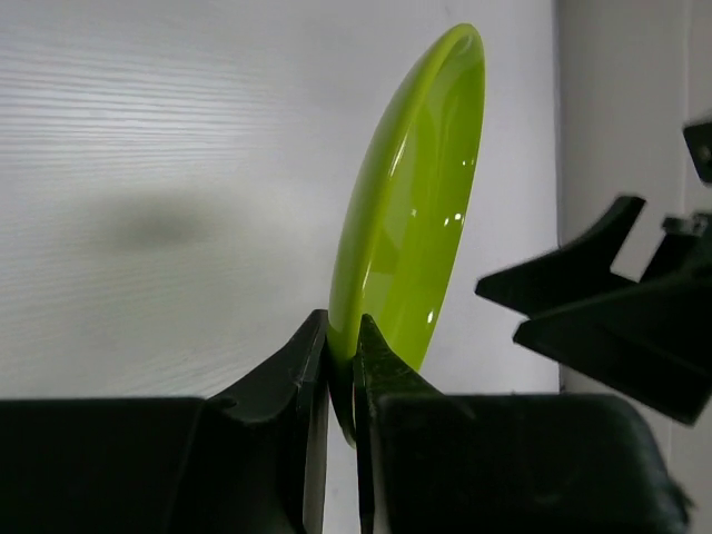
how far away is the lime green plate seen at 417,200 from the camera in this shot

about 21 cm

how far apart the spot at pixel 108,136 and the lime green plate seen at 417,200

about 17 cm

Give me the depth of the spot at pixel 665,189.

about 60 cm

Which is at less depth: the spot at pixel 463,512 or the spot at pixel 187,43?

the spot at pixel 463,512

